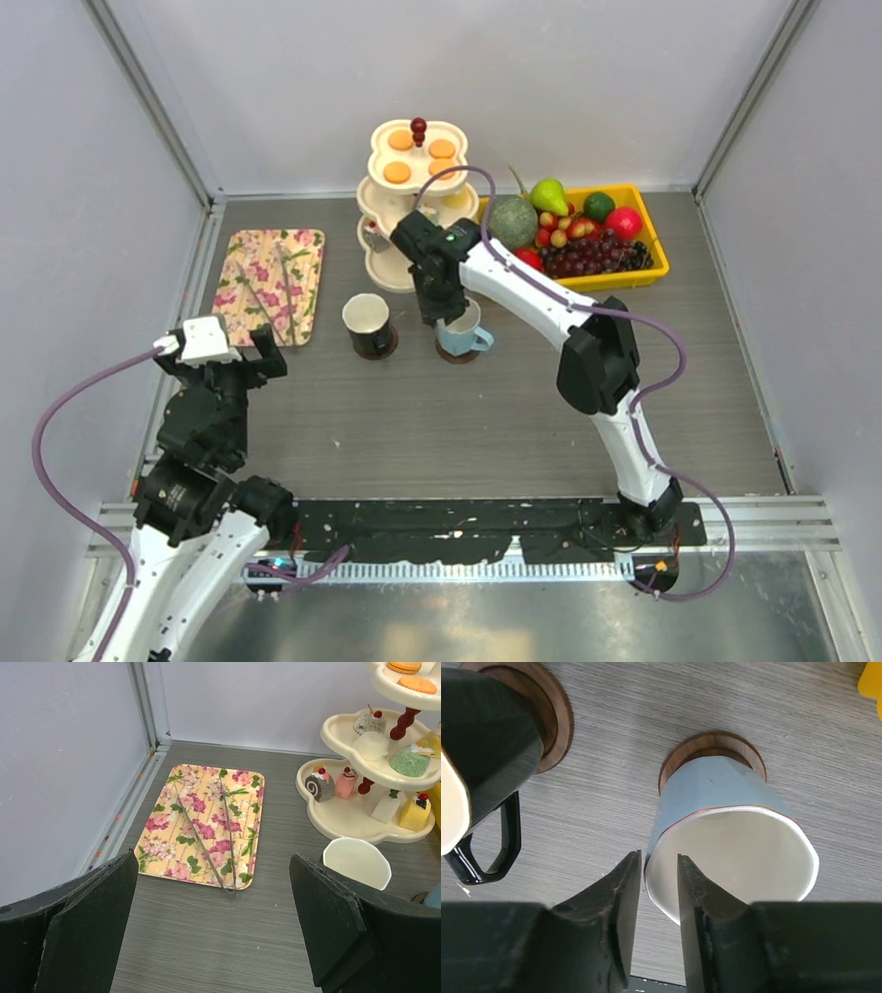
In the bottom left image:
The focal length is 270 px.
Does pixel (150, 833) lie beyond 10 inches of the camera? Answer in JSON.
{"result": true}
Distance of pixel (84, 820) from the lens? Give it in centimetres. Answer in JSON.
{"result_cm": 51.1}
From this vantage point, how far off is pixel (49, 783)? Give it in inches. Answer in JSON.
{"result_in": 16.5}
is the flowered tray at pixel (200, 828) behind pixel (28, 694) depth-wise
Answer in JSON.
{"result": true}
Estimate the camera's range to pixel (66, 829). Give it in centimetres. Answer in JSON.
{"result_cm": 46.6}
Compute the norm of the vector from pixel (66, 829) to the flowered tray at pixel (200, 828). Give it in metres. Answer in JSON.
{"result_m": 0.236}
